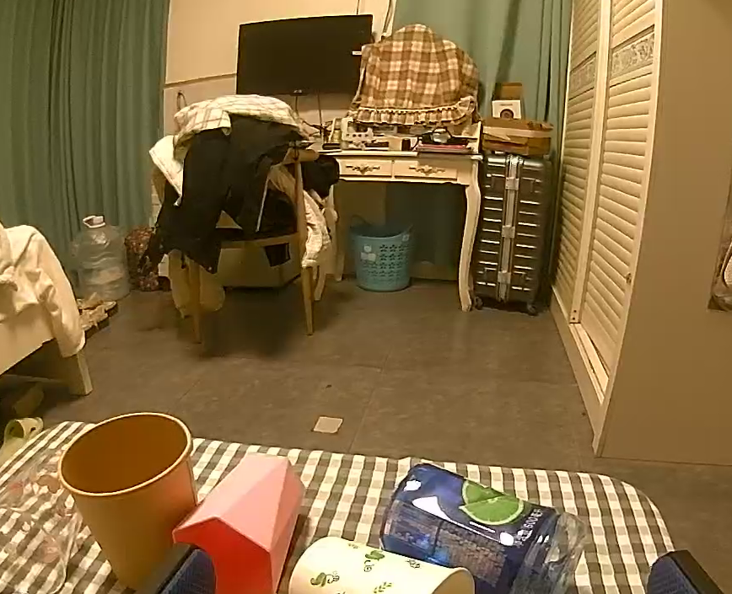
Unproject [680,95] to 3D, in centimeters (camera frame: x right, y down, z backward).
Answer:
(65.1, -47.6, -92.3)

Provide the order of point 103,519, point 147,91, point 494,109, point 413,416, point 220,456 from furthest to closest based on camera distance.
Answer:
point 147,91 > point 494,109 > point 413,416 > point 220,456 > point 103,519

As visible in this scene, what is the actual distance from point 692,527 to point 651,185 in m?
0.79

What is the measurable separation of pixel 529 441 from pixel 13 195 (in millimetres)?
3263

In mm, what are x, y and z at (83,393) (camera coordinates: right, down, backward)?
(-985, 280, -1586)

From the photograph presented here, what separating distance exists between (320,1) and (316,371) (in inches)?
78.51

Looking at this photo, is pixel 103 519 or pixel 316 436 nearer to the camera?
pixel 103 519

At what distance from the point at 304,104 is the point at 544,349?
175.5cm

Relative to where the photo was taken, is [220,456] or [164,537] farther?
[220,456]

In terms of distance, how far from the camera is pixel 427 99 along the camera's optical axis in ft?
7.77

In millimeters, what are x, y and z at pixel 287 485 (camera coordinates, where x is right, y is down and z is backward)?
(-52, 119, -316)

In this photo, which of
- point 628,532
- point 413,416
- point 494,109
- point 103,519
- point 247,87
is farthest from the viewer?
point 247,87

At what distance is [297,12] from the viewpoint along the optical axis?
2504 mm

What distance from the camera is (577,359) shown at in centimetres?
166.1

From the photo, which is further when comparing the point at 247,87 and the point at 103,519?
the point at 247,87

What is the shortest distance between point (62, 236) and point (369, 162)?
234.3 centimetres

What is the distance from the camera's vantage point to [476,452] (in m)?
1.27

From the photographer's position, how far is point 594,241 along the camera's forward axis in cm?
177.4

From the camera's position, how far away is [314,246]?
1902 millimetres

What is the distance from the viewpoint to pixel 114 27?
9.231 feet

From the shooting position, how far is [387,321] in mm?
2179

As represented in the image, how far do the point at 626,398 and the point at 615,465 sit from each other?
7.45 inches

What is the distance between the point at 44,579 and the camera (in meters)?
0.27
